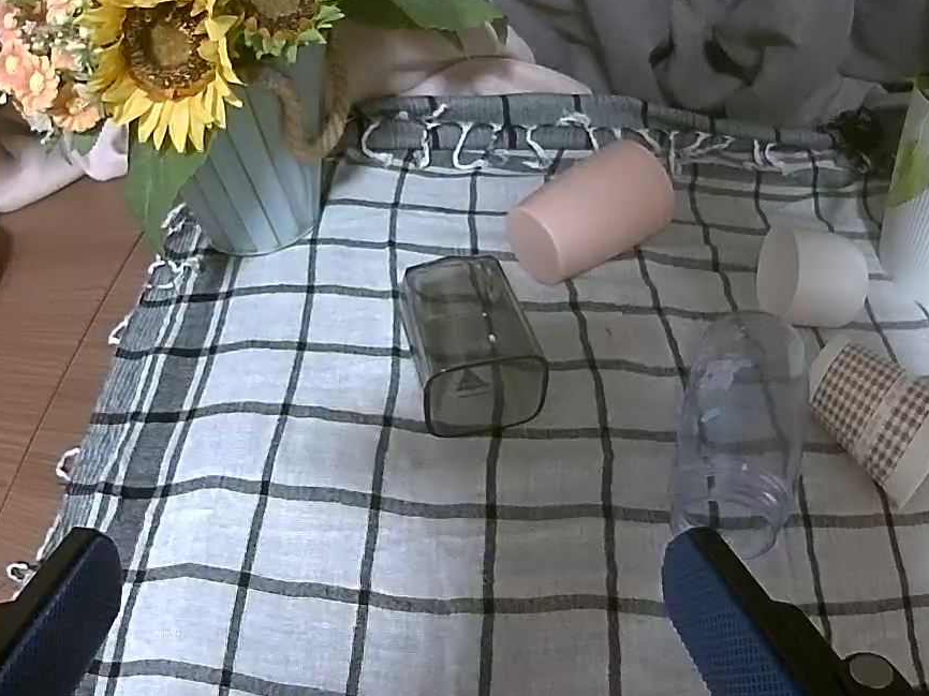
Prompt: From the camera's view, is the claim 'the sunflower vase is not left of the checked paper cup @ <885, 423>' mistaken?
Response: yes

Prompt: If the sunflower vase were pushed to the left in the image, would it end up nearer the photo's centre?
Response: no

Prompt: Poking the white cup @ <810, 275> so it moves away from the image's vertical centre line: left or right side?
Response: left

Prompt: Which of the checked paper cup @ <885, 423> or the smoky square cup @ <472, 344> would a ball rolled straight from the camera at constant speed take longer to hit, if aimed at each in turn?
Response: the smoky square cup

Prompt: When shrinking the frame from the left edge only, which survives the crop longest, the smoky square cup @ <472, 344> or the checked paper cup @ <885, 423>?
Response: the checked paper cup

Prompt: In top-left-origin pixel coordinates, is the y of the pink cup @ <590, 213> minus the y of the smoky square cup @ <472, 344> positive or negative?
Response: negative

